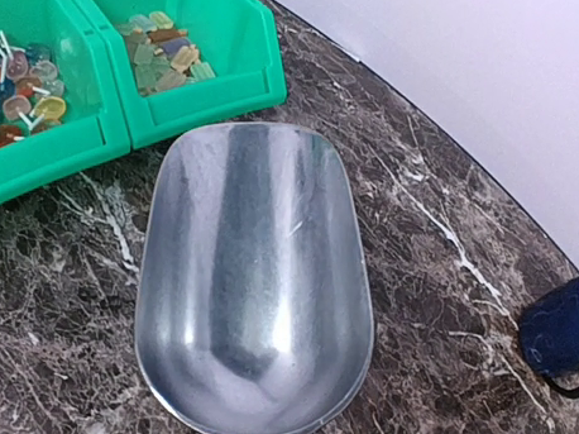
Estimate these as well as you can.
Query: Which object has the greater depth, the point at x=359, y=416 or the point at x=219, y=341?
Result: the point at x=359, y=416
Query: Which object has the greater depth, the point at x=458, y=428 or the point at x=224, y=251?
Result: the point at x=458, y=428
Query: Which object has the greater depth, the point at x=118, y=386 or the point at x=233, y=170?
Result: the point at x=118, y=386
Query: I'd like to know the distance between the point at x=283, y=297 and the point at x=458, y=428. Measure in millimetres.
Result: 270 millimetres
Query: how far away is the point at x=283, y=297 from the camera in this shot
Measure in millimetres.
Result: 122 millimetres
Query: Find the real distance, not the image one, between the point at x=233, y=170 and the point at x=118, y=386. Measure in millimetres.
Result: 172 millimetres
Query: What's the 3D distance the point at x=359, y=416 to the point at x=224, y=251 in millimetres?
Result: 212 millimetres
